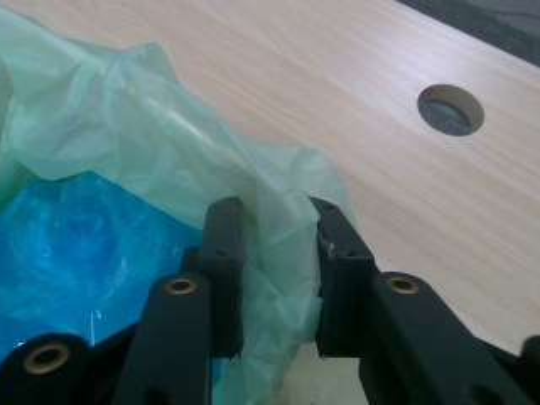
[request] Please tell me the depth of point (336, 340) as seen from the camera. Use centimetres. Return JSON.
[reply] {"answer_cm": 7.9}
[request] Estimate how far from the lens point (264, 331) is. Use centimetres. Return JSON.
[reply] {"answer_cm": 8.4}
[request] What distance is point (237, 228) from the camera at, in centimetres? Return JSON.
[reply] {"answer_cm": 8.3}
[request] Tell me the distance from the camera to point (5, 58). Use centimetres. Return JSON.
[reply] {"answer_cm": 9.2}
[request] Straight-line distance, point (5, 58) to point (481, 272), in centimetres? Return JSON.
[reply] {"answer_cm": 26.3}
[request] Is point (265, 373) less than 4 cm away from where the picture was taken? Return JSON.
[reply] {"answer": false}
[request] Please tell me the depth of point (481, 272) as seen from the camera. Use centimetres. Return JSON.
[reply] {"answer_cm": 24.0}
